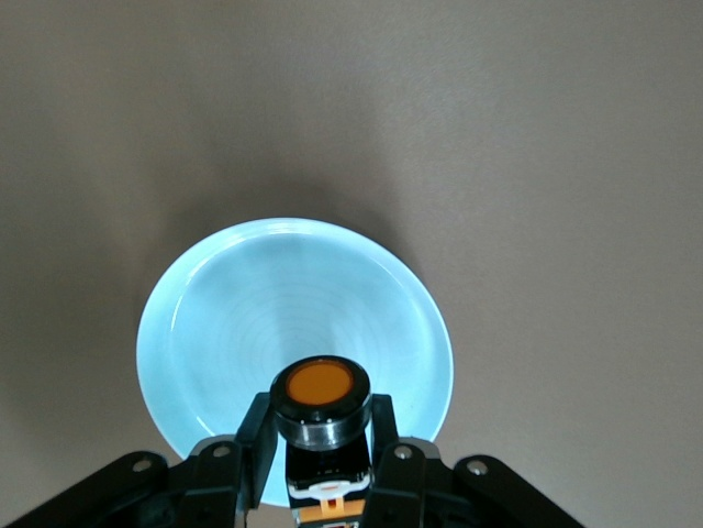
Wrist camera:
In terms of distance from the camera, does the orange switch @ [319, 385] exceed the light blue plate @ [253, 319]?
Nope.
What is the true 3D distance from the point at [4, 366] to the light blue plate @ [253, 319]?
Straight line: 16.8 cm.
So how far is the orange switch @ [319, 385] from the point at [443, 351]?
Around 11.7 cm, point to point.
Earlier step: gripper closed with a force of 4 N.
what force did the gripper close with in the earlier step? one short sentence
It closed with a force of 4 N.
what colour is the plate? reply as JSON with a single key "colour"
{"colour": "light blue"}
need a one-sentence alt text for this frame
Wrist camera view of a gripper above a round plate on a plain surface.
Depth to the point at [123, 361], please.
Estimated at 26.6 cm.
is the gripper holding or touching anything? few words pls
can't tell, round-topped black part sits between the fingers
